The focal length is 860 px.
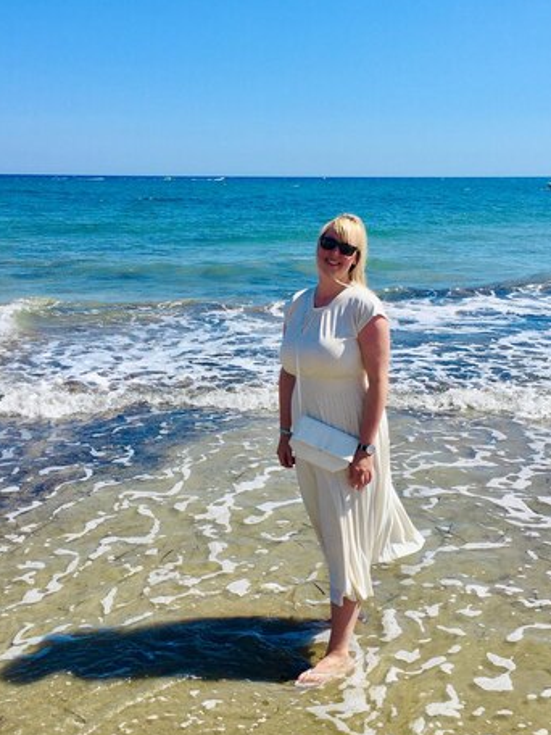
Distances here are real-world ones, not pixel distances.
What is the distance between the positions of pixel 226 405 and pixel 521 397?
3632mm

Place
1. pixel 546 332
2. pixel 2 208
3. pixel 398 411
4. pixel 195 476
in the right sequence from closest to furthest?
pixel 195 476
pixel 398 411
pixel 546 332
pixel 2 208

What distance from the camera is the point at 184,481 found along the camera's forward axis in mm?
7780

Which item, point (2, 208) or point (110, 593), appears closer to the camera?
point (110, 593)

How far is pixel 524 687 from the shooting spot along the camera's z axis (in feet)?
14.7

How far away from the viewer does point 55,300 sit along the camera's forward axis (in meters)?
20.5

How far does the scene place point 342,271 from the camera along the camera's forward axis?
4.17 meters

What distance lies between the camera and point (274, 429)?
944 cm

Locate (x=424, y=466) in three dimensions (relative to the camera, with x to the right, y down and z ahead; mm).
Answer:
(1414, 941, 8126)

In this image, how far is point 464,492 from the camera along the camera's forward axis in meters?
7.40

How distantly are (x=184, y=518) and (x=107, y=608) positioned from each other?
1564 mm

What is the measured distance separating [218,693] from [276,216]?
52587 millimetres

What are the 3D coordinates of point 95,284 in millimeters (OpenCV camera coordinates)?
(-5075, -2343, 24218)

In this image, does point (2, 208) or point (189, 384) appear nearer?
point (189, 384)

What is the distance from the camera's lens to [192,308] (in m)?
19.4

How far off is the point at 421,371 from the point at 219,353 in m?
3.41

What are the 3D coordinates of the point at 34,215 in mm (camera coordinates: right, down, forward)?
(-15173, -9588, 54054)

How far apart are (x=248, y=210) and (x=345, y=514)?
6061cm

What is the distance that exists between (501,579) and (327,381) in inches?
93.2

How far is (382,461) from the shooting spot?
4414 millimetres

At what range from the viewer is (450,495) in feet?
24.1

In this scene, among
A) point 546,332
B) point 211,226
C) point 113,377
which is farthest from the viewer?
point 211,226

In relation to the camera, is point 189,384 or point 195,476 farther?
point 189,384
